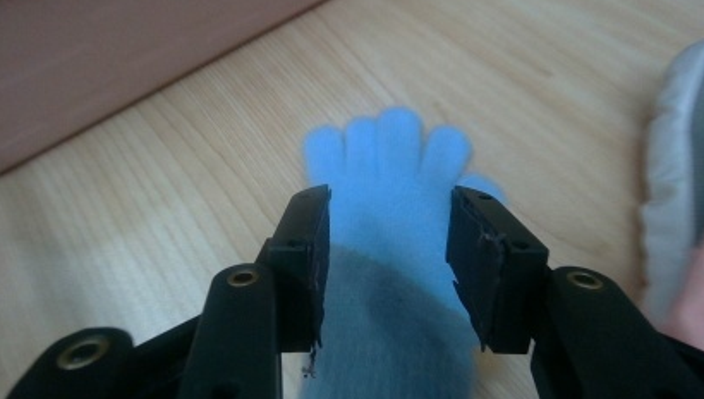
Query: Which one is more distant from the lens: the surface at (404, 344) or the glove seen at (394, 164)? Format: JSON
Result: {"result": "glove seen at (394, 164)"}
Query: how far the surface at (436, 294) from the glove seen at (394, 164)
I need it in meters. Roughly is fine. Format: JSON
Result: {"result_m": 0.06}
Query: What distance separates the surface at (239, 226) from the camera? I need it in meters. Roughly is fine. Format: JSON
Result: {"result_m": 0.16}
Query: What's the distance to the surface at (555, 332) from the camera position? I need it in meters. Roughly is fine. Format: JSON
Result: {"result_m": 0.06}
